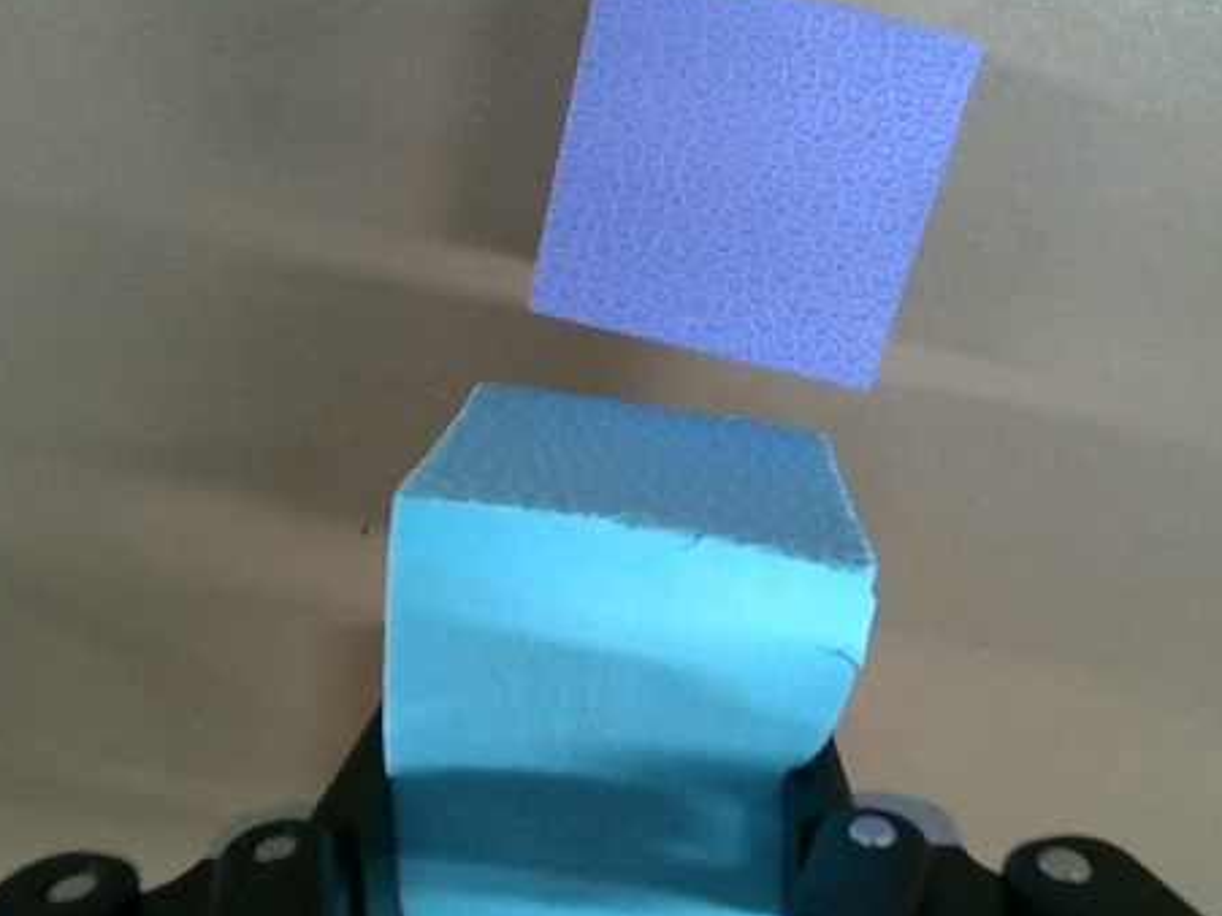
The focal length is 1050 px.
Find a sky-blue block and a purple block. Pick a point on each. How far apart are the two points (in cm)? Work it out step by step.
Sky-blue block: pixel (629, 589), depth ≈ 12.2 cm
Purple block: pixel (757, 144), depth ≈ 16.3 cm
Difference in the image plane ≈ 6.3 cm
Depth difference = 16.3 - 12.2 = 4.1 cm
Straight-line distance = sqrt(difference in the image plane^2 + depth difference^2) = sqrt(6.3^2 + 4.1^2) = 7.5 cm
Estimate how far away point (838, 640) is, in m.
0.123
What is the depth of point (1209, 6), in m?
0.209
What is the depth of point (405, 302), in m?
0.239
